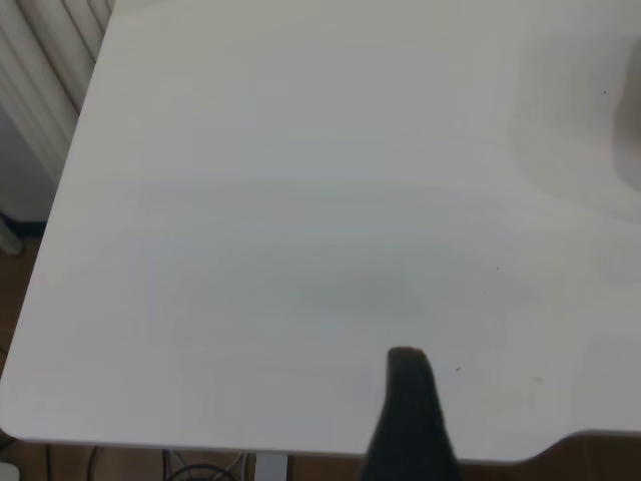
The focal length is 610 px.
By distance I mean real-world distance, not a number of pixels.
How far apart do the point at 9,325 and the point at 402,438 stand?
1.52 metres

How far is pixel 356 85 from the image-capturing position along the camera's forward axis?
0.61 metres

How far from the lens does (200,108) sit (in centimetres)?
60.0

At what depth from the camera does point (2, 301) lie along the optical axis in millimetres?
1440

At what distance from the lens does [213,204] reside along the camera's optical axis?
0.55m

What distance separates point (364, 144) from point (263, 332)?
7.99 inches

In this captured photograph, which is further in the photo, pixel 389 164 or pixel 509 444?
pixel 389 164

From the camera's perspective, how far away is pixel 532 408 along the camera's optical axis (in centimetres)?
45.8

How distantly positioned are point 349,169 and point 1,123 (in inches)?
17.77

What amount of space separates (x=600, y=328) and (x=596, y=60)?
0.932ft

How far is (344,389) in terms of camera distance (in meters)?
0.47

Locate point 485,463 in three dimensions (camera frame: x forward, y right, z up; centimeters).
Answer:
(44.5, 11.4, -15.6)

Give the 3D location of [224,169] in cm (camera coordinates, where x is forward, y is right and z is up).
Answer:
(56.5, -9.4, 7.2)

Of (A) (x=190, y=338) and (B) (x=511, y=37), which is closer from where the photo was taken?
(A) (x=190, y=338)

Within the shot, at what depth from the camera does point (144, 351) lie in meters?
0.49

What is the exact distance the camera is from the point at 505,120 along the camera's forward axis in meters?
0.58

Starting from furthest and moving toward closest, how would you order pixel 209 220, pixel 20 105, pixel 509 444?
1. pixel 20 105
2. pixel 209 220
3. pixel 509 444

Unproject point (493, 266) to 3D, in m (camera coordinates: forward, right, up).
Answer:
(0.512, 0.138, -0.015)

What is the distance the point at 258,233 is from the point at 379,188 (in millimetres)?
115

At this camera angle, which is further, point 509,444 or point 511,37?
point 511,37

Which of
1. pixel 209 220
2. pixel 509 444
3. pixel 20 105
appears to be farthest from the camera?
pixel 20 105

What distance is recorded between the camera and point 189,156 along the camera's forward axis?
1.881 feet

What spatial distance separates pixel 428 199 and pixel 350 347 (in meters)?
0.15
